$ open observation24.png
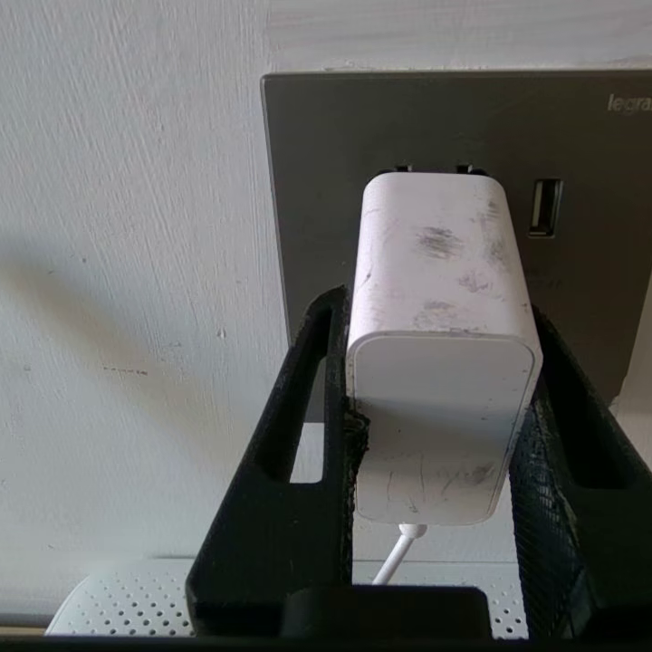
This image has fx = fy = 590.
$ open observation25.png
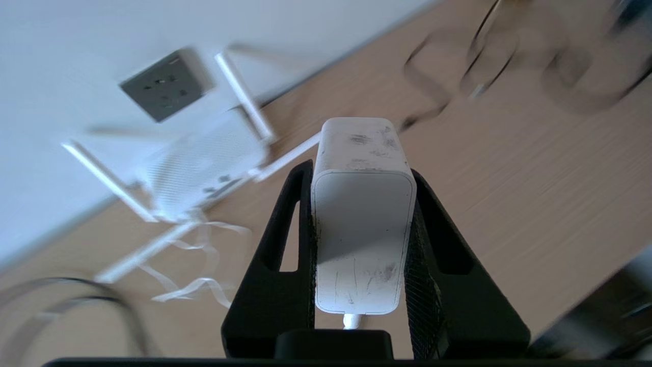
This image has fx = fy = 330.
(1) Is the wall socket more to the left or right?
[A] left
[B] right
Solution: A
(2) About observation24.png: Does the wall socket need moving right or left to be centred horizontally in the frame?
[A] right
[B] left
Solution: B
